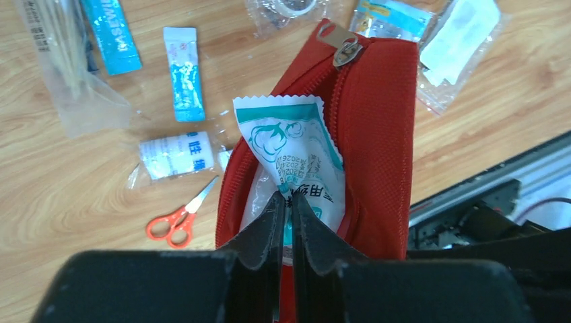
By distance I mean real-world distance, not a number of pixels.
Query: How far from the spot at pixel <21, 138> is the spot at pixel <85, 184>? Tell me briefly.
Result: Around 55 millimetres, point to point.
Query: From the spot at pixel <174, 145>, how far is the spot at pixel <554, 130>? Tell me briefly.
Result: ~553 millimetres
Query: From this vantage point, how far off is the spot at pixel <399, 172>? Tell me briefly.
Result: Estimated at 101 millimetres.
Query: How far is it from the spot at pixel <76, 105> over to the spot at pixel <390, 236>? Tell me briefly.
Result: Around 231 millimetres, point to point.
Query: What's the depth to the spot at pixel <390, 236>? Tell me briefly.
Result: Somewhere near 108 millimetres.
Query: Looking at this photo, is the spot at pixel <76, 105> or the spot at pixel <85, 184> farther from where the picture was taken? Tell me briefly.
Result: The spot at pixel <85, 184> is further away.
Query: For the spot at pixel <21, 138> and the spot at pixel <554, 130>, which is farther from the camera? Tell me briefly.
Result: Looks like the spot at pixel <554, 130>.
Query: What distance separates the spot at pixel <174, 145> from the camera? Tell me briefly.
Result: Roughly 236 millimetres.
